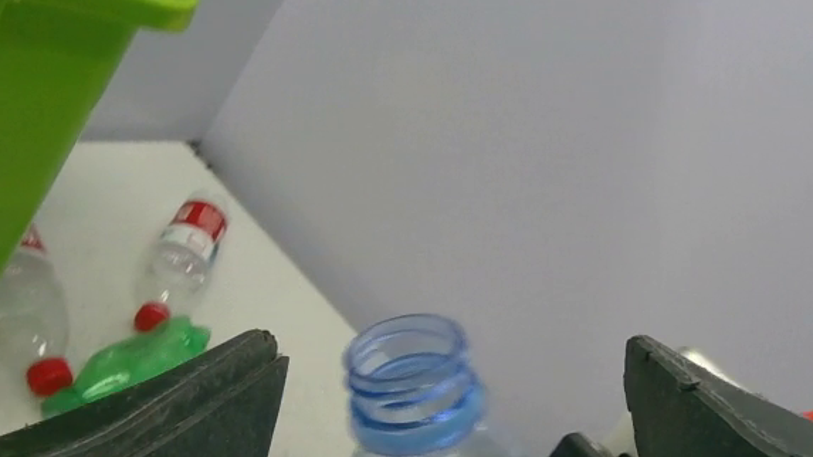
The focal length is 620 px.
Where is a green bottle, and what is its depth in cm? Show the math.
Position in the image: (134, 359)
Opposite edges: (46, 398), (206, 328)
Apparent span = sqrt((206 - 46)**2 + (398 - 328)**2) = 175 px
True span ~ 15.1 cm
Depth = focal length * true span / apparent span = 620 * 15.1 / 175 = 53.5 cm
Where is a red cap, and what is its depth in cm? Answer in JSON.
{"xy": [50, 373], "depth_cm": 49.9}
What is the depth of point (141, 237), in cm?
73.4
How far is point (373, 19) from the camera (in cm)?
83.2
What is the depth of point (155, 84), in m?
0.812
